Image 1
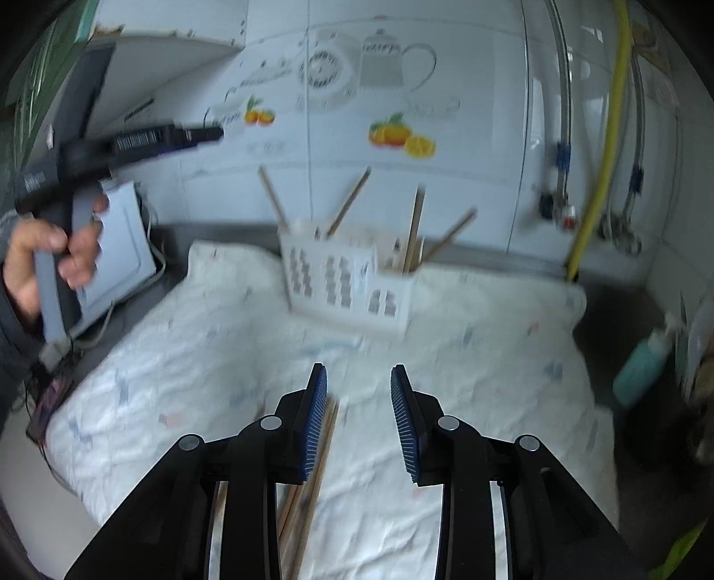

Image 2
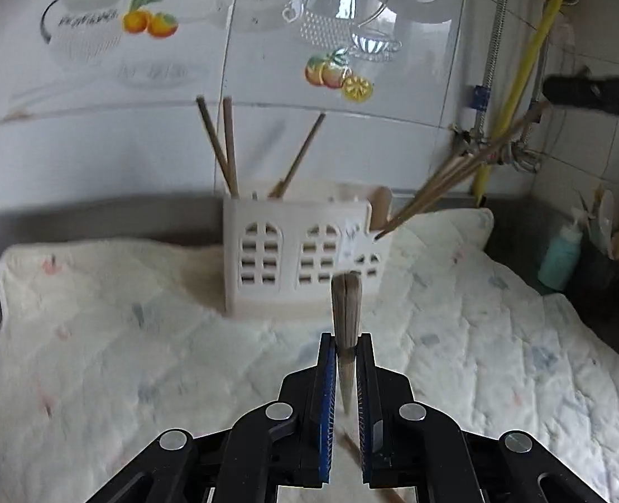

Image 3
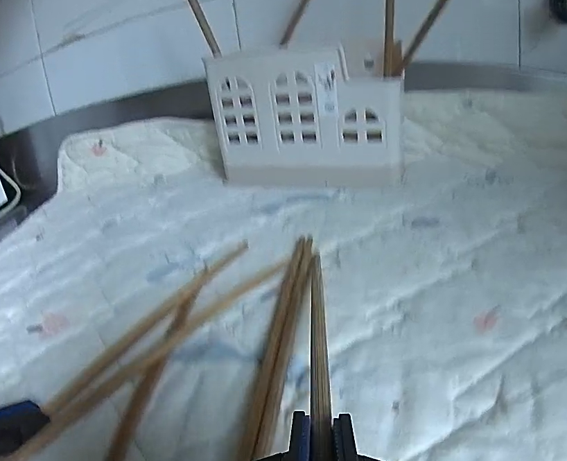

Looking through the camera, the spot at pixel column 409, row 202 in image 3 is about 14.6 inches away.
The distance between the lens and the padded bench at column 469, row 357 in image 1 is 14.1 inches.
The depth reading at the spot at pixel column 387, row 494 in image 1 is 8.3 inches.
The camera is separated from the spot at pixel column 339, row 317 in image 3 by 9.5 inches.
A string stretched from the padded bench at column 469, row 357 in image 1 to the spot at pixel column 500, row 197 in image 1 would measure 9.5 inches.
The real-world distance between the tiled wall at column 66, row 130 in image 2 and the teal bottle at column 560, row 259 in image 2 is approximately 31.0 inches.
